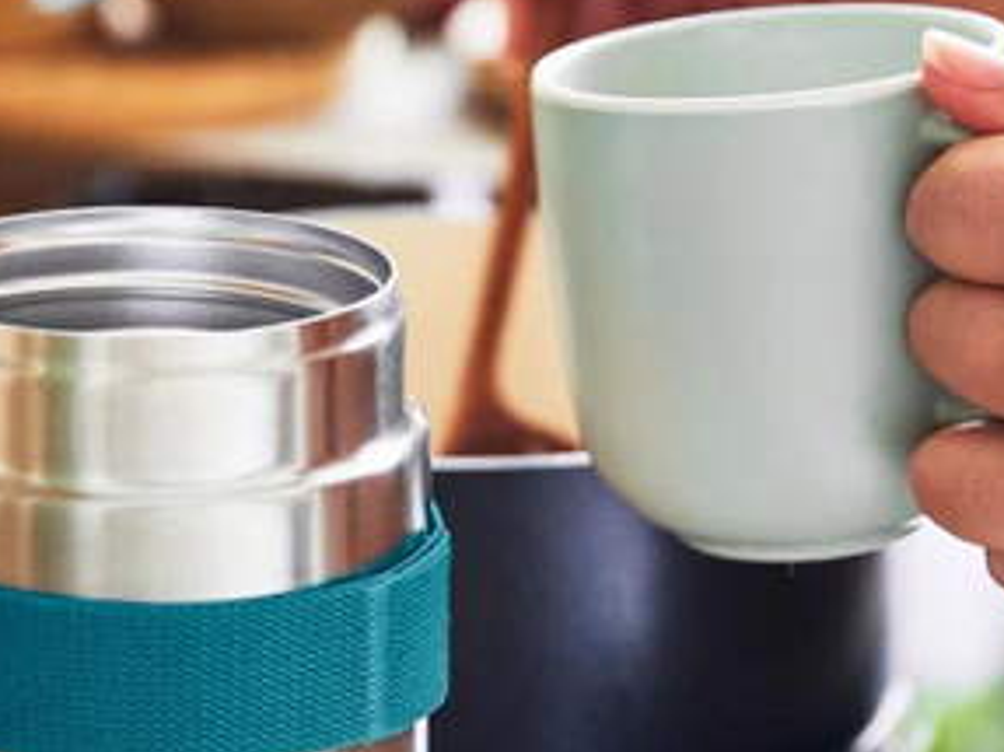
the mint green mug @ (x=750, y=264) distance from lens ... 0.72 meters
